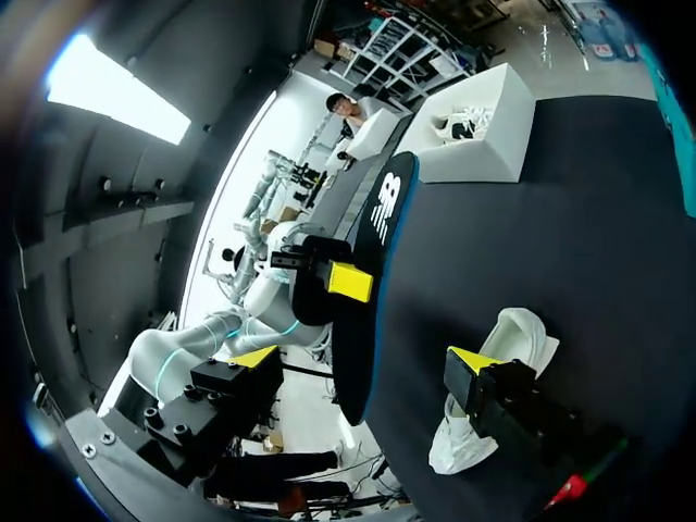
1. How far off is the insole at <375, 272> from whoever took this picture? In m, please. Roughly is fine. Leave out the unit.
0.17
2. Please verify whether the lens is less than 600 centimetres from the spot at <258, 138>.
yes
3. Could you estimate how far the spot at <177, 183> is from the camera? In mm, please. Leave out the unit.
3047
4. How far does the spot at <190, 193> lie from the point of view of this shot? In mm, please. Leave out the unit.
3513
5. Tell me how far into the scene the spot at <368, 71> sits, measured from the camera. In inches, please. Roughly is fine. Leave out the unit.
130
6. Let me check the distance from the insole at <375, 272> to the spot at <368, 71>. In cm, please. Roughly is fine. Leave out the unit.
503
